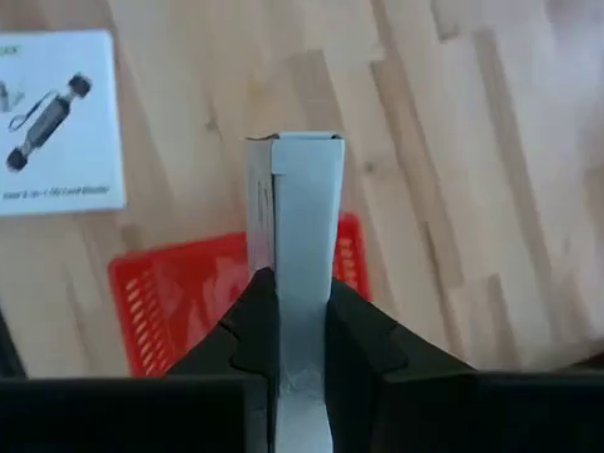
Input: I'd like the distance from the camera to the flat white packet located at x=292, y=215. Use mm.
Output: That's 77 mm.
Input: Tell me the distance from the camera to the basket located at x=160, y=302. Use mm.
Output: Its depth is about 270 mm.
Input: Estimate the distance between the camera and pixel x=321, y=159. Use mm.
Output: It's roughly 74 mm from the lens.
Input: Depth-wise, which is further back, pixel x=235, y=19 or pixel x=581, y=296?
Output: Pixel x=581, y=296, it's more distant.
